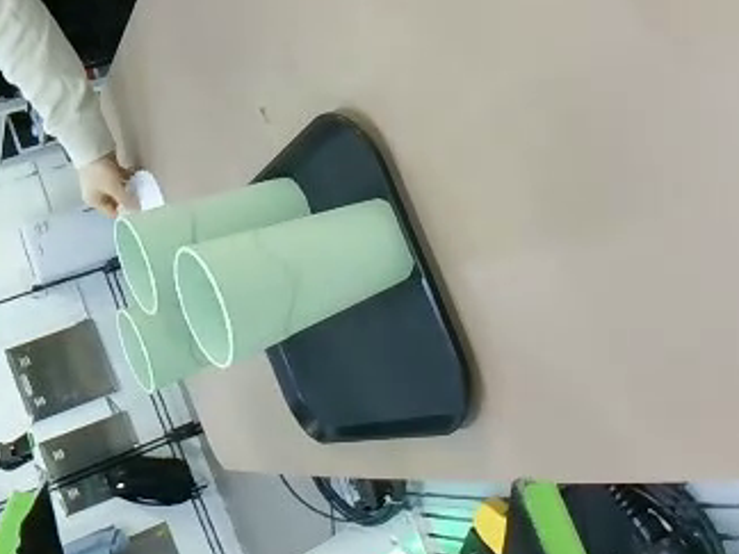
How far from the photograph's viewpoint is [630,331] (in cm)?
45.5

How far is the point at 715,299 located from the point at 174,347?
0.494 metres

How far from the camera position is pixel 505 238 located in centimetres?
52.1

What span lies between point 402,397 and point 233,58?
1.138ft

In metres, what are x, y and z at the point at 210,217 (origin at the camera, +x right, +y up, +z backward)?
(-0.129, 0.049, -0.668)

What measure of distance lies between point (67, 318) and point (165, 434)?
81.9cm

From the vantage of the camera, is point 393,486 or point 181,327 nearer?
point 181,327

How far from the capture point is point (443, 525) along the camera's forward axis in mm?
1008

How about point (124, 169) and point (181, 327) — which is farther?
point (124, 169)

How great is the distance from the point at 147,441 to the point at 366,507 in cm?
341.5

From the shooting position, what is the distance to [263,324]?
533 millimetres

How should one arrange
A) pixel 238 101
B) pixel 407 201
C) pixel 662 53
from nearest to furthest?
pixel 662 53
pixel 407 201
pixel 238 101

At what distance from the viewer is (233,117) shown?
79.2 centimetres

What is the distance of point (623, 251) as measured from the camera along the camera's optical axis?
0.443m

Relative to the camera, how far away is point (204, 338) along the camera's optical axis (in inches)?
22.98

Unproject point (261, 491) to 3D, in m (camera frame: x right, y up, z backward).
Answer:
(-0.510, -1.038, -3.895)

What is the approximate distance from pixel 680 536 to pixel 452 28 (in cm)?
43.6

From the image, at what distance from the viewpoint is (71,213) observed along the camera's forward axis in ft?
14.138

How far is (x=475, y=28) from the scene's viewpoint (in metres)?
0.478

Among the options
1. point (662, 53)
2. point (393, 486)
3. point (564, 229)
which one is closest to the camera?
point (662, 53)

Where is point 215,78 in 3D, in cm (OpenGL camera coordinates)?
(-15.1, 19.9, -80.1)

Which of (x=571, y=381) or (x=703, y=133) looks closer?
(x=703, y=133)

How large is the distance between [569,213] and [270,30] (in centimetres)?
33.7
